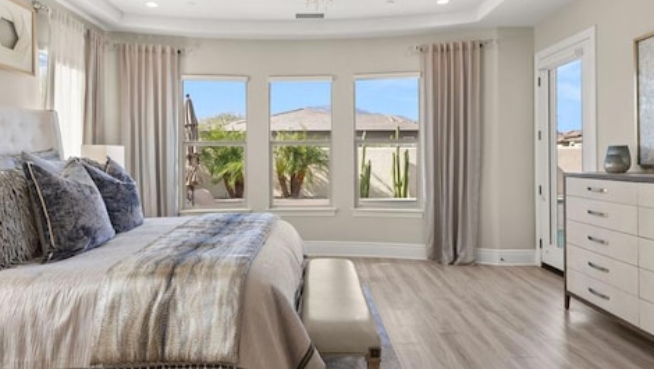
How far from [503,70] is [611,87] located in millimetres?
1304

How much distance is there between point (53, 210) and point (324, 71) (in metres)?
3.63

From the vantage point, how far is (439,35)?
4.83 meters

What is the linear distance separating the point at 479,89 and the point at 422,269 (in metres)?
2.07

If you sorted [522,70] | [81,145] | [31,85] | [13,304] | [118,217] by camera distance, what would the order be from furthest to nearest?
[522,70]
[81,145]
[31,85]
[118,217]
[13,304]

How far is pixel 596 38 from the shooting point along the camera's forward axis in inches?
143

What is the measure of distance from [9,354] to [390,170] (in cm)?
423

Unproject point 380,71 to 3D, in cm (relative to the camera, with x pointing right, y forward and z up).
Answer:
(63, 495, 135)

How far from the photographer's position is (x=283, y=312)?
5.40 ft

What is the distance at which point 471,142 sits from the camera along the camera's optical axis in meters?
4.68

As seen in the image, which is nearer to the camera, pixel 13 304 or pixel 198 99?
pixel 13 304

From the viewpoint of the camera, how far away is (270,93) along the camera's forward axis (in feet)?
16.5

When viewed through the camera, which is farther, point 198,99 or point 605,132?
point 198,99

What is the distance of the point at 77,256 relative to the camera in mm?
1880

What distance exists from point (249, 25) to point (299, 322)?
3847 mm

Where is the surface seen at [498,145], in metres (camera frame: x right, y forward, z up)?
(1.88, 4.68, 0.44)

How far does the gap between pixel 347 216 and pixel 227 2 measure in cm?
275

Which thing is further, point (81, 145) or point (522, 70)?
point (522, 70)

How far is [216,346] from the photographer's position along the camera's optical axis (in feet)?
4.97

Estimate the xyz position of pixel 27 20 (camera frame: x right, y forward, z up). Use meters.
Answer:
(-2.34, 3.05, 1.28)

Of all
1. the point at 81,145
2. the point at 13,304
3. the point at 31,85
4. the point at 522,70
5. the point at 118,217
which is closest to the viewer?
the point at 13,304

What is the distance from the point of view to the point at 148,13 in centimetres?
429

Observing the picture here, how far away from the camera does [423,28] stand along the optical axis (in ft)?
15.2
